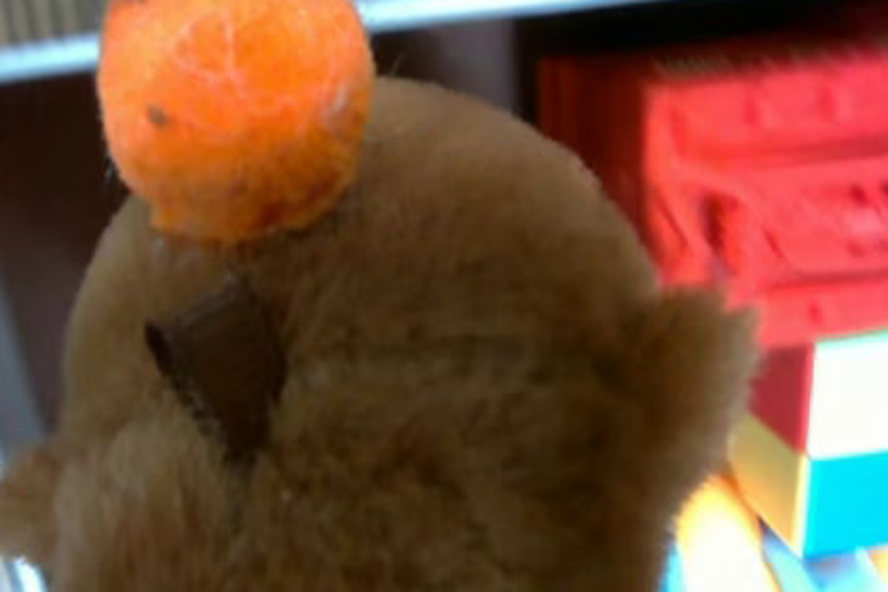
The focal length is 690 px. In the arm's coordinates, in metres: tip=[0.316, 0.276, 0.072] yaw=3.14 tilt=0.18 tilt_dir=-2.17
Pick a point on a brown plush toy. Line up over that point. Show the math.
Brown plush toy: at (472, 447)
Spot straight below the gripper: (328, 279)
Gap right in the image ≈ 0.010 m
Gap up in the image ≈ 0.020 m, after correcting for the viewing angle (in raw pixels, the point is below the landing spot)
Image right, in the arm's axes = (cos(yaw), sin(yaw)) = (cos(3.14), sin(3.14)) = (-1.000, 0.002)
Image up, in the arm's axes = (-sin(yaw), cos(yaw)) = (-0.002, -1.000)
Move = gap right × image right + gap up × image up = 0.010 × (-1.000, 0.002) + 0.020 × (-0.002, -1.000) = (-0.010, -0.020) m
Target = tip + move = (0.316, 0.276) + (-0.010, -0.020) = (0.306, 0.256) m
Distance to move = √((-0.010)² + (-0.020)²) = 0.022 m
Lined up already (within 0.02 m)? 0.022 ≥ 0.02, so no
